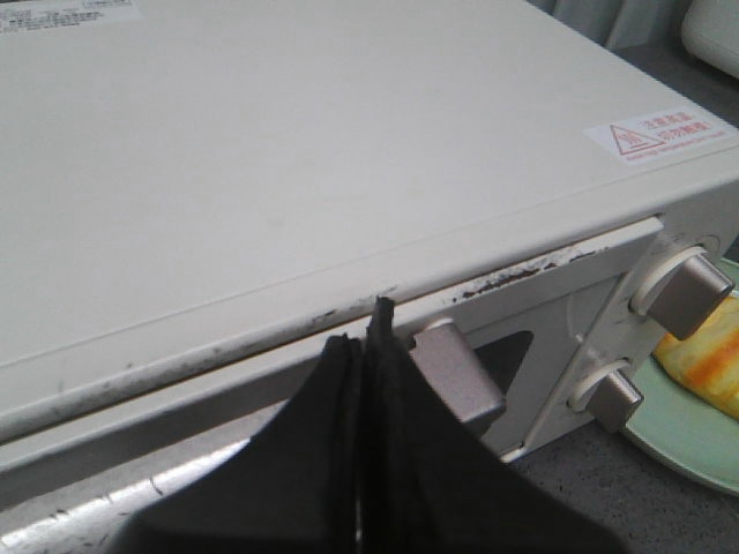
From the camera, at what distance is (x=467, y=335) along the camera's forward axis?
165 millimetres

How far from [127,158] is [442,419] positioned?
124 millimetres

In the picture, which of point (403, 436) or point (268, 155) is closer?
point (403, 436)

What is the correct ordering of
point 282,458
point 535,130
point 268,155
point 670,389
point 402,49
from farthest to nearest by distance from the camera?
1. point 670,389
2. point 402,49
3. point 535,130
4. point 268,155
5. point 282,458

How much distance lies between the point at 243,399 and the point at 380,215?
0.060 meters

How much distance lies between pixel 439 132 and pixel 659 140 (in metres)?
0.076

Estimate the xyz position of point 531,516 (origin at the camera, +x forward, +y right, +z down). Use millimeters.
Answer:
(61, 17, 28)

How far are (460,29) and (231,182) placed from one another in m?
0.140

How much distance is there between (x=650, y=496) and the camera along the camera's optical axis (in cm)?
31.5

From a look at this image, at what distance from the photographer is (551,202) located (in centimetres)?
16.4

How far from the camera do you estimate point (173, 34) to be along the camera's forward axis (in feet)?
0.737

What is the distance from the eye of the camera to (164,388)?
11.6cm

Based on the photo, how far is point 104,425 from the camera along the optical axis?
110 mm

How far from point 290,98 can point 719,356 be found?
0.298 meters

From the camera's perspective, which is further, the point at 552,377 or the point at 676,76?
the point at 676,76

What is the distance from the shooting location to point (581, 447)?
0.333 m

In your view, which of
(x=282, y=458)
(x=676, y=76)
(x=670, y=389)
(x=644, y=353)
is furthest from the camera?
(x=676, y=76)

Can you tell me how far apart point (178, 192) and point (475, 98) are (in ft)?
0.363

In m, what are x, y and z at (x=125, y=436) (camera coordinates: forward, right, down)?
(0.113, -0.049, 0.037)

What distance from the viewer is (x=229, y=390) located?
0.119 meters

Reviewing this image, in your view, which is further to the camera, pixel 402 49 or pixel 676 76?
pixel 676 76

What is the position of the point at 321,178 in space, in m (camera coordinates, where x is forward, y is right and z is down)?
(0.163, -0.014, -0.021)

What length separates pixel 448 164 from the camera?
17.4 cm
